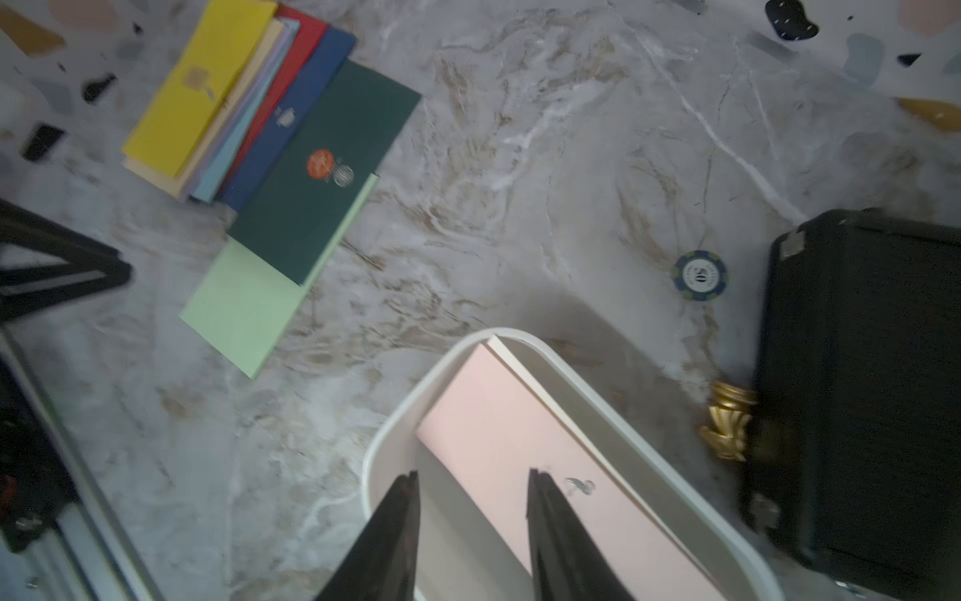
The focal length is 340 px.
To slide the black briefcase away from the pink envelope, which way should I push it, right or left, from the camera's view?
Answer: Right
With col = int(2 * x / width), which index would the poker chip at [698, 274] get, column 0 or column 1?
Answer: Column 1
Suppose the image is mirrored top-to-bottom; is the poker chip at [698, 274] then positioned lower in it than the pink envelope?
Answer: Yes
If the gripper always grabs whichever remaining object is closest to the camera, would it grab the poker chip at [698, 274] later than the black briefcase?
Answer: Yes
An arm moving in from the image's left side grabs the first object it reaches horizontally. Which is it, the poker chip at [698, 274] or the black briefcase?
Answer: The poker chip
If the camera fired its flash, would the poker chip at [698, 274] catch less of that light than the black briefcase?
Answer: Yes
